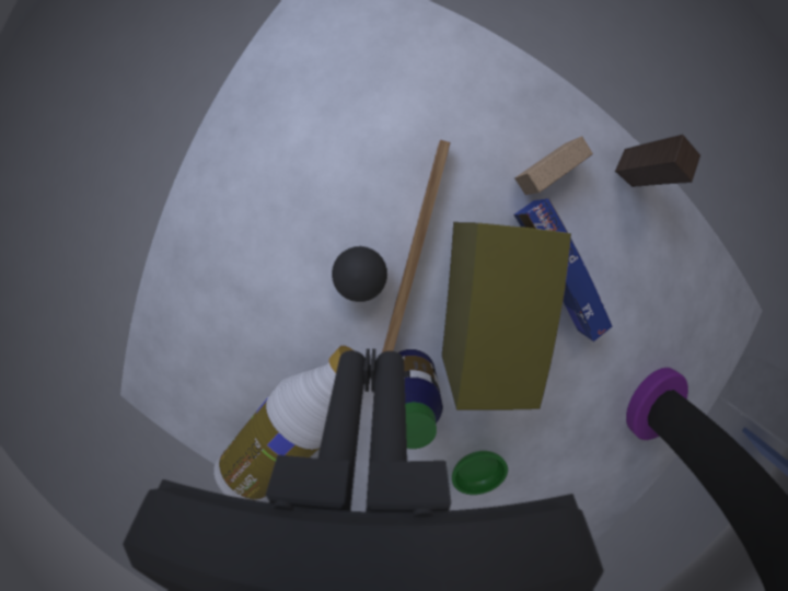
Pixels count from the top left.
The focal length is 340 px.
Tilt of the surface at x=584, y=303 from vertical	89 deg
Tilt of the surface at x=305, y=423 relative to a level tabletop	24 deg
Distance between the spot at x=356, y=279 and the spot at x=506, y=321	106 mm
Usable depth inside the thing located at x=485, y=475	12 mm
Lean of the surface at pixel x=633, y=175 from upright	0 deg
